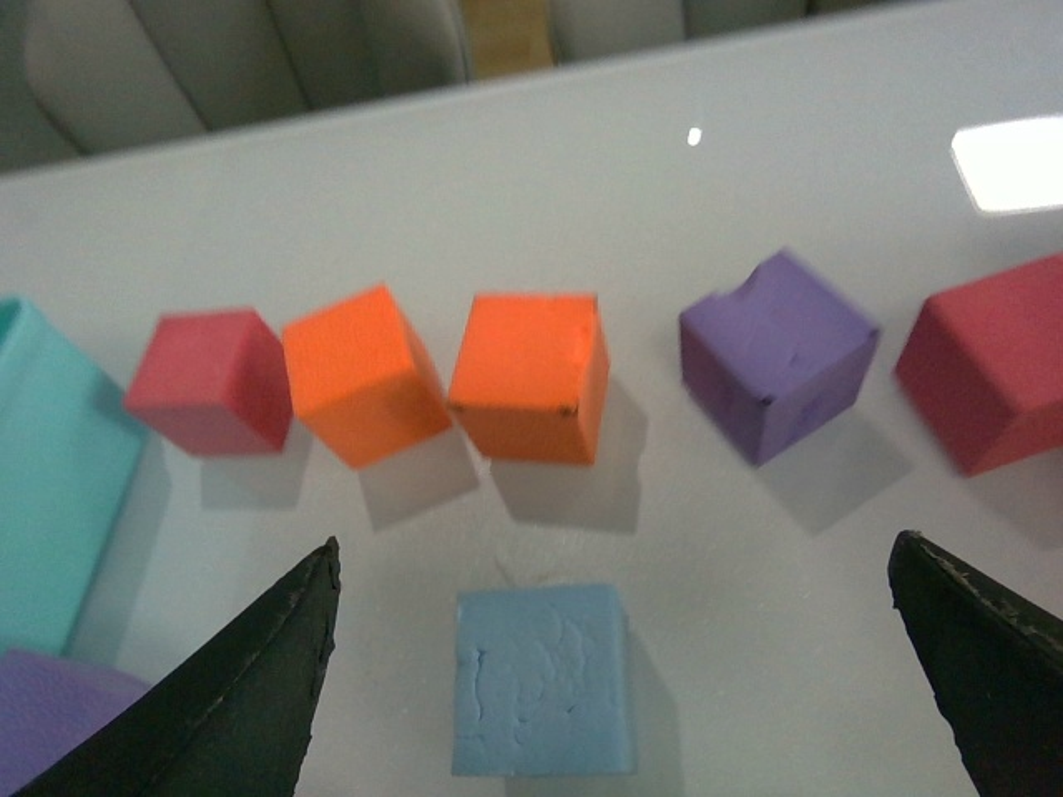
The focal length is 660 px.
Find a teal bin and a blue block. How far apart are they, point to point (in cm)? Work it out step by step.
Teal bin: pixel (72, 444), depth ≈ 35.3 cm
Blue block: pixel (540, 688), depth ≈ 22.6 cm
Offset across the image ≈ 26.2 cm
Depth offset = 35.3 - 22.6 = 12.7 cm
Distance = √(offset across the image² + depth offset²) = √(26.2² + 12.7²) = 29.1 cm
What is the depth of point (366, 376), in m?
0.31
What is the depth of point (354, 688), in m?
0.31
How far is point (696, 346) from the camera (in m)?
0.30
